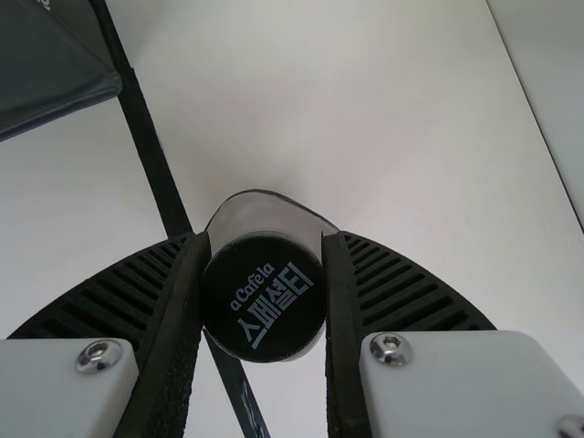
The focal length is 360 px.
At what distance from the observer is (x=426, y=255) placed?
0.287m

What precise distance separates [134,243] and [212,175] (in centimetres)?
8.0

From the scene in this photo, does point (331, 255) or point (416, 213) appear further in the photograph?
point (416, 213)

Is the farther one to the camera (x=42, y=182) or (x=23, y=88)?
(x=42, y=182)

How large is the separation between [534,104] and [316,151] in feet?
0.620

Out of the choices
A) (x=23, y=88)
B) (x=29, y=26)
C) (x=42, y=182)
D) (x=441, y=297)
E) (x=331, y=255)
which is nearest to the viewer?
(x=441, y=297)

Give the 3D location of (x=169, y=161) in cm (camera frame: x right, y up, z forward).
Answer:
(-9.8, 4.5, 28.4)

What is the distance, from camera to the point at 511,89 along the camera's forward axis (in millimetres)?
300

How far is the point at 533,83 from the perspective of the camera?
0.959 ft

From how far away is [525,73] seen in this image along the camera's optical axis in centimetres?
29.6

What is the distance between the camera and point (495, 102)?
29.8 centimetres

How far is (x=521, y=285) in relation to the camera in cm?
28.9

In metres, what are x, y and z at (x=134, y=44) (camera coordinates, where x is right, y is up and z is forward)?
(-0.129, 0.142, 0.289)

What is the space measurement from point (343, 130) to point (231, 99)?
94 mm

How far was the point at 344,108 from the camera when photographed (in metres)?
0.293

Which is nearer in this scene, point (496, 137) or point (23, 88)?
point (23, 88)

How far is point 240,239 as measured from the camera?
3.96 inches

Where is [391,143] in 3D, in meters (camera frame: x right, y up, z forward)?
(0.080, 0.061, 0.292)

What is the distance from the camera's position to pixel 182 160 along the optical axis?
0.934 ft

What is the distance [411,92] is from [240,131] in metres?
0.145

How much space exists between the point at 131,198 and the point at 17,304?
118 mm

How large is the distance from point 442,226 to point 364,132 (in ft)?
0.324

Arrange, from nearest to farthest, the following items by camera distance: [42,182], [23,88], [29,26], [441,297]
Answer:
1. [441,297]
2. [29,26]
3. [23,88]
4. [42,182]
